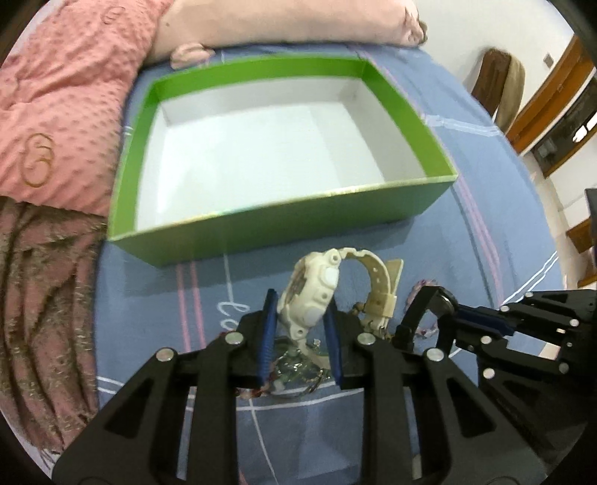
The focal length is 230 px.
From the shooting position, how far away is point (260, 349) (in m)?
0.073

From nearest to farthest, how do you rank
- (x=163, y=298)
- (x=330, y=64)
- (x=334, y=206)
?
(x=334, y=206), (x=163, y=298), (x=330, y=64)

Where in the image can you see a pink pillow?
(280, 22)

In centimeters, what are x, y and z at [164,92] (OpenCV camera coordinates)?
(-15.9, -17.3, 19.7)

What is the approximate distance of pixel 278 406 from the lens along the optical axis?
0.155 m

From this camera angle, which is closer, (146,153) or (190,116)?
(146,153)

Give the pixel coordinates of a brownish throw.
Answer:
[37, 298]

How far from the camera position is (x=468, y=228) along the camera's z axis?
0.769 ft

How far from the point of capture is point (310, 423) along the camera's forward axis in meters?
0.151

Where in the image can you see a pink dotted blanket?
[56,111]

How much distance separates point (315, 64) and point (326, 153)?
0.121 m

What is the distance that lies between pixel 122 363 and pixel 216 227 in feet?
0.564

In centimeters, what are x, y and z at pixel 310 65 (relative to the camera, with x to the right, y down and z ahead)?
(1.5, -21.0, 22.1)

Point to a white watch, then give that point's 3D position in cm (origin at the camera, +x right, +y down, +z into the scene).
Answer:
(317,287), at (0.8, 2.2, 9.8)

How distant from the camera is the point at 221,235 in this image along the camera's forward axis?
154 millimetres

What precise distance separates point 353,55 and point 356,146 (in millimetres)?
295

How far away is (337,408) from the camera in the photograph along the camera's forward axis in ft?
0.518

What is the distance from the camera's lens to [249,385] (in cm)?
6.2

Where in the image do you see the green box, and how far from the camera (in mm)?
[261, 223], 153 mm

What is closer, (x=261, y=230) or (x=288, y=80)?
(x=261, y=230)

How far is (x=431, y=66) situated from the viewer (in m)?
0.404

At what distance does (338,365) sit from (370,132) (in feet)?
0.880
